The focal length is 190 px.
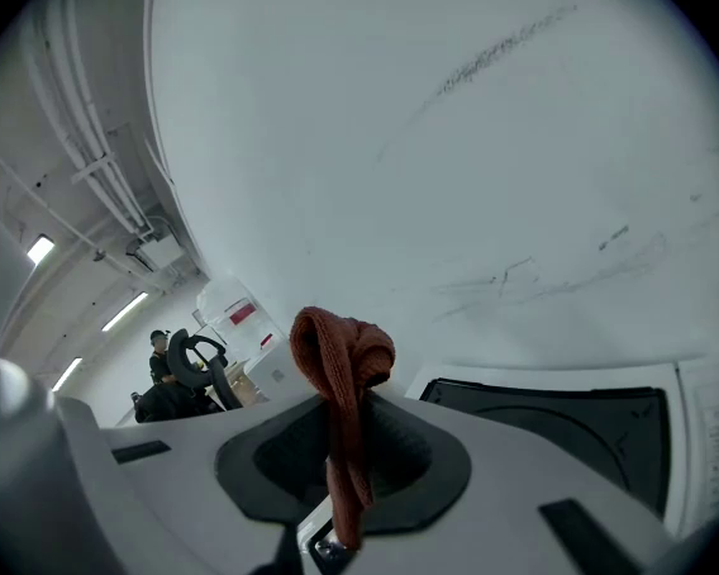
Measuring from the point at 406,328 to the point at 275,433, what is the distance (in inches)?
8.97

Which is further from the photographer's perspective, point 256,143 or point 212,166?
point 212,166

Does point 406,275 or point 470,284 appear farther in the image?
point 406,275

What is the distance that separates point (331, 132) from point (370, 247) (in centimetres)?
12.6

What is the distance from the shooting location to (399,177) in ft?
0.48

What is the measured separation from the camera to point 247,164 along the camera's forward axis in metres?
0.26

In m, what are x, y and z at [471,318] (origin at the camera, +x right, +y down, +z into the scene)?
(0.116, 0.031, 0.182)

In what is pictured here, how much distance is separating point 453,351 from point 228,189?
0.55m

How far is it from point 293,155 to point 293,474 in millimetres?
284

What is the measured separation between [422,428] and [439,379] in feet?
0.50

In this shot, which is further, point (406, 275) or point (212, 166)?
point (212, 166)

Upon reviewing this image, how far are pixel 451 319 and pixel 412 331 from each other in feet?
0.22

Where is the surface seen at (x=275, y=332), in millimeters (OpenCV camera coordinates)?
(-482, 255, 1013)

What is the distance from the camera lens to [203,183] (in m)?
0.47

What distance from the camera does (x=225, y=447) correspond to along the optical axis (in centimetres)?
4.3

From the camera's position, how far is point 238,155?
0.863 feet

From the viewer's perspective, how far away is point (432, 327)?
227mm

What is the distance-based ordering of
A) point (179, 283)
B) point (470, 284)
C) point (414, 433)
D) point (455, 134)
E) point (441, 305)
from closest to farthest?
point (414, 433) → point (455, 134) → point (470, 284) → point (441, 305) → point (179, 283)

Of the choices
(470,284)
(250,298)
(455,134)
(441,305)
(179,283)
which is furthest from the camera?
(179,283)

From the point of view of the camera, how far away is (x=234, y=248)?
2.088ft

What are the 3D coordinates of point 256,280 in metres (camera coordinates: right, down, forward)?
(-0.399, -0.031, 0.681)

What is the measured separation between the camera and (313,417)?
0.08m

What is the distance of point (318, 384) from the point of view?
0.09m
